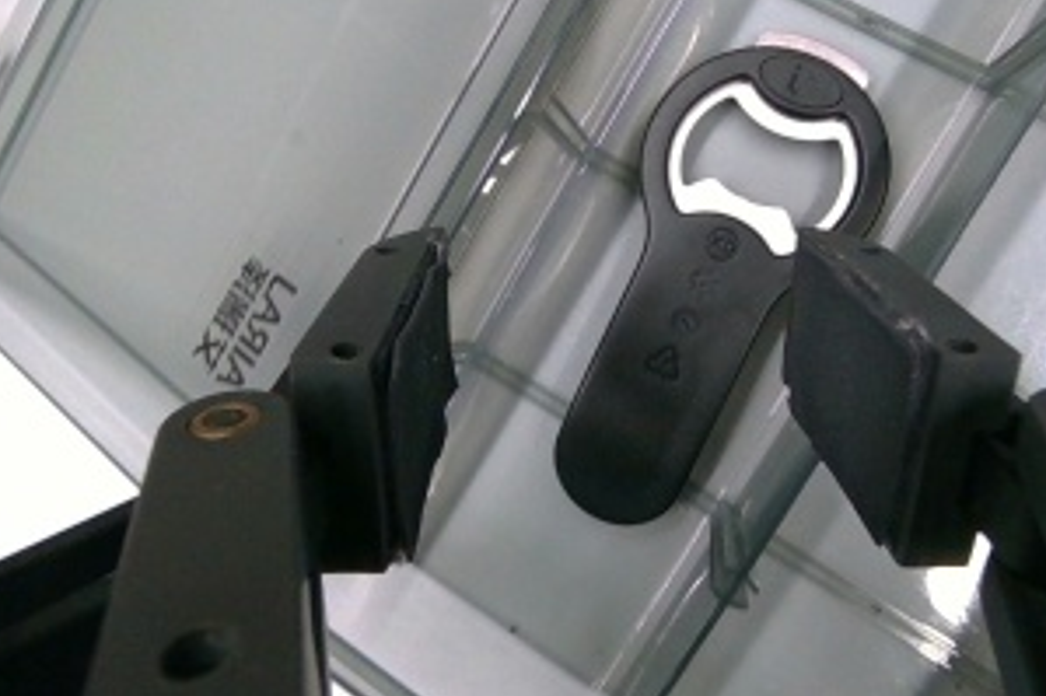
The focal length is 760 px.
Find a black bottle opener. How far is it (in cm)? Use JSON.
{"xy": [711, 281], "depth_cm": 14.1}
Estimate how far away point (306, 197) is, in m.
0.168
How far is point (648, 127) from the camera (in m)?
0.148
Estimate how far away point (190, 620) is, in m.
0.052
